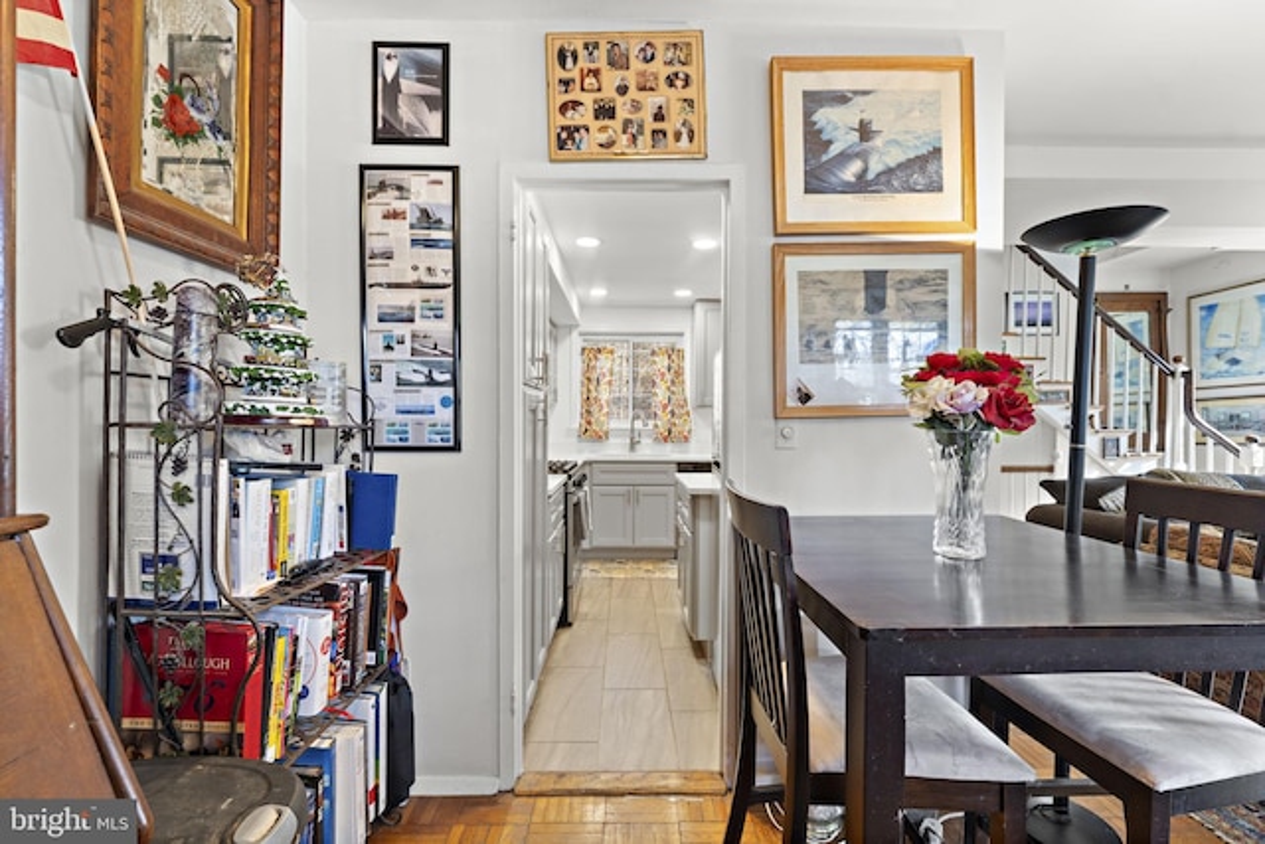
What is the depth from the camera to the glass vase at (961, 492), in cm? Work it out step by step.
Edge pixels: (961, 429), (956, 559)
Physical size parallel to the image plane ≈ 29.7 cm
Size in pixels = √((961 - 956)² + (559 - 429)²) = 130 px
Focal length ≈ 640 px
Distance from the camera = focal length × physical size / size in pixels = 640 × 29.7 / 130 = 146.2 cm
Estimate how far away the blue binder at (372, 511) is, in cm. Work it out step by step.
Edge pixels: (372, 471), (370, 551)
Physical size parallel to the image plane ≈ 22.6 cm
Size in pixels = √((372 - 370)² + (551 - 471)²) = 80 px
Distance from the camera = focal length × physical size / size in pixels = 640 × 22.6 / 80 = 180.8 cm
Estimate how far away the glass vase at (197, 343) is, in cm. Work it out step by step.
Edge pixels: (194, 280), (194, 425)
Physical size parallel to the image plane ≈ 30.2 cm
Size in pixels = 425 - 280 = 145 px
Distance from the camera = focal length × physical size / size in pixels = 640 × 30.2 / 145 = 133.3 cm
